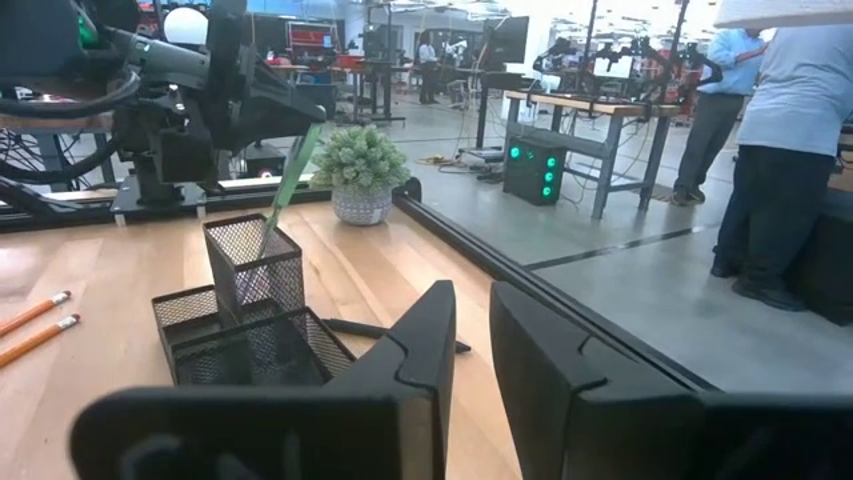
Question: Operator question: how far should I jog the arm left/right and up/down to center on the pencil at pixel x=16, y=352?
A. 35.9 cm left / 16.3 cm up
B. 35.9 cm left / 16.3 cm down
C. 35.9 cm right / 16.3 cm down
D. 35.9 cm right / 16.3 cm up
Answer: B

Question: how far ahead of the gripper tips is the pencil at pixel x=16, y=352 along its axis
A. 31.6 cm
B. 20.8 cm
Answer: B

